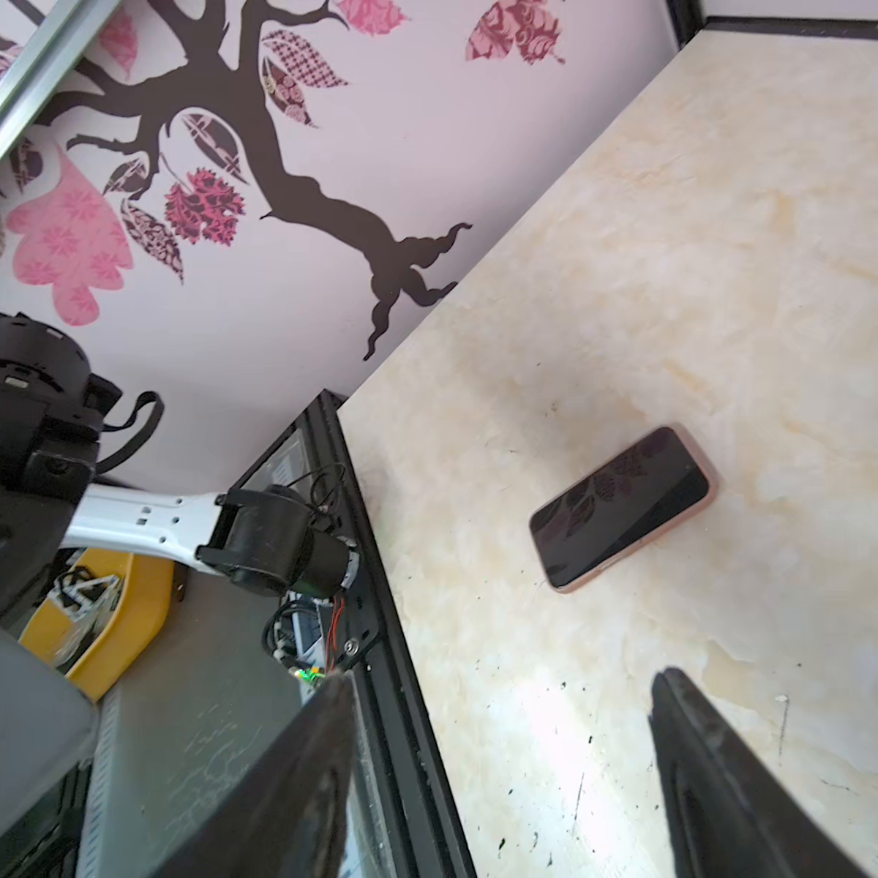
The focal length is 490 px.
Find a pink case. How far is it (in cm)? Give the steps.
Position in the image: (620, 507)
Opposite edges: (539, 557), (702, 453)
Size in pixels = √((702 − 539)² + (557 − 453)²) = 193 px
Real size ≈ 15.4 cm
Distance from the camera = focal length × real size ÷ size in pixels = 490 × 15.4 ÷ 193 = 39.1 cm
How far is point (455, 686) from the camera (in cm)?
41.4
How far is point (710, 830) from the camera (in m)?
0.07
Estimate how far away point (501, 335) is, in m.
0.59
